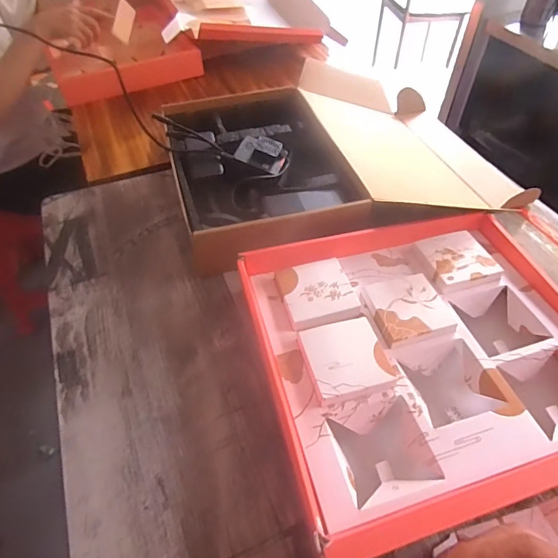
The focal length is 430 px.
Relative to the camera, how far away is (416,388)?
1.619ft

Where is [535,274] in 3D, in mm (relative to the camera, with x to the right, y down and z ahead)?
(333, -7, 546)

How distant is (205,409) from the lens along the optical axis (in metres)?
0.492

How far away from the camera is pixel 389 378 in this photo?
1.490 ft

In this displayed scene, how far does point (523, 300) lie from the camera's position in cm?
52.9

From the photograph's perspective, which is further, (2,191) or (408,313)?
(2,191)

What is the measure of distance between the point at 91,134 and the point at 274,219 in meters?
0.557

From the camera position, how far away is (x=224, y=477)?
1.462ft

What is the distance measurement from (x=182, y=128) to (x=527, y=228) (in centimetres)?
60.4

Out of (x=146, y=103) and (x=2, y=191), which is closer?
(x=146, y=103)

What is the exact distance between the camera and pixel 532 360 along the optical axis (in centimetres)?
48.7

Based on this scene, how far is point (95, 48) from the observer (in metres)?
1.003

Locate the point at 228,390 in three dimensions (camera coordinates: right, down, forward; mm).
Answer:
(-58, 127, 507)

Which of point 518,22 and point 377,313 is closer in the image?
point 377,313

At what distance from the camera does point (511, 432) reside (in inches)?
16.68

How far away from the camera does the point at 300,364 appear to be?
18.97 inches

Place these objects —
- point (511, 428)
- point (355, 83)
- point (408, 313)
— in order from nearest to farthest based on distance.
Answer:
point (511, 428) < point (408, 313) < point (355, 83)

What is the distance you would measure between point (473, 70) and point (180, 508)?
134.1 centimetres

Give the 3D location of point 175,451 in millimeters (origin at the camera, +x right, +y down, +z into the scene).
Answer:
(-108, 180, 465)

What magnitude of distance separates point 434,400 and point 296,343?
16.8 centimetres

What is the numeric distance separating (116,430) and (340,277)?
0.311 meters

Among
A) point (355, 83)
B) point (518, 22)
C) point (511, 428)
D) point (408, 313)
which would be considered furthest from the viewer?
point (518, 22)

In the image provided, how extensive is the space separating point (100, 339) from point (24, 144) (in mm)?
792
